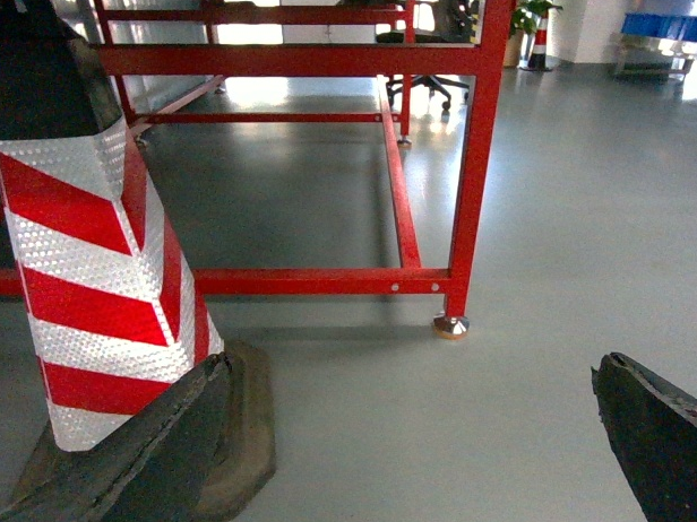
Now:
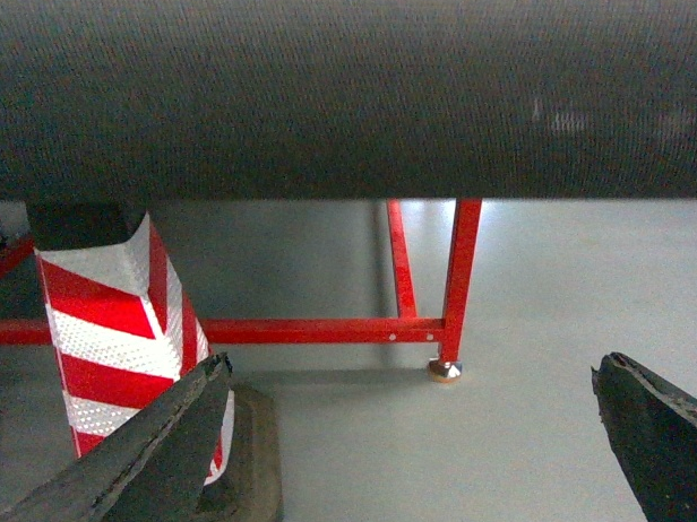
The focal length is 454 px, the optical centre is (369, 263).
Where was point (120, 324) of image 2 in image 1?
[91, 235]
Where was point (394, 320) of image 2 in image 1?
[397, 270]
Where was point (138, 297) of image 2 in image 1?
[110, 203]
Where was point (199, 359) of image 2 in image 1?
[184, 292]
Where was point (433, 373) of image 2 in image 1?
[439, 329]
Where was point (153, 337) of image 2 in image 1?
[129, 253]
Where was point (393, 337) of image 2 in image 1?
[396, 287]
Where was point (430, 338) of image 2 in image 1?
[435, 289]
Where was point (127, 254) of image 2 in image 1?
[96, 150]
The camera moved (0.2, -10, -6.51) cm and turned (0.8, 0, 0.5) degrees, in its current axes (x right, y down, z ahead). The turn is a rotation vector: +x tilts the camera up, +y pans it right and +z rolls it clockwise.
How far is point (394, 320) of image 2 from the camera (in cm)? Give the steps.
Match in image 1: (397, 270)
Lens distortion: small
With the camera's turn undone = (397, 270) rotated by (-0.8, 0, -0.5) degrees = (397, 276)
Disparity in y = 276 - 320 = -44 px
Pixels from centre = 276 - 263 = 13 px
Depth = (focal length · move down - pixels from centre · move ahead) / disparity = (454 · (-10) - 13 · (-6.51)) / (-44) = (-4540 - (-84.63)) / (-44) = -4455.37 / (-44) = 101.3 cm
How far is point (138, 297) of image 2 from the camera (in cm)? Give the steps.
Match in image 1: (110, 203)
Lens distortion: small
With the camera's turn undone = (110, 203) rotated by (-0.8, 0, -0.5) degrees = (110, 212)
Disparity in y = 212 - 297 = -85 px
Pixels from centre = 212 - 263 = -51 px
Depth = (focal length · move down - pixels from centre · move ahead) / disparity = (454 · (-10) - (-51) · (-6.51)) / (-85) = (-4540 - 332.01) / (-85) = -4872.01 / (-85) = 57.3 cm
